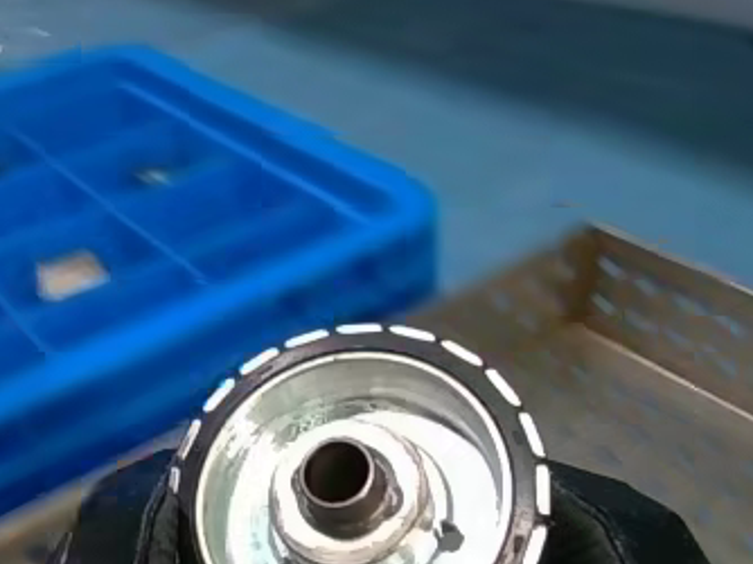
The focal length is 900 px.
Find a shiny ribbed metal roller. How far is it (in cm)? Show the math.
Pixel: (364, 488)
Endpoints: (188, 524), (546, 524)
Size in pixels = 546 − 188 = 358 px
Real size ≈ 3.4 cm
Depth = focal length × real size / size in pixels = 900 × 3.4 / 358 = 8.5 cm
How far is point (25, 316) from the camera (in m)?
0.290
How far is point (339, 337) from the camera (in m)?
0.097
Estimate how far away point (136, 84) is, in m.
0.419
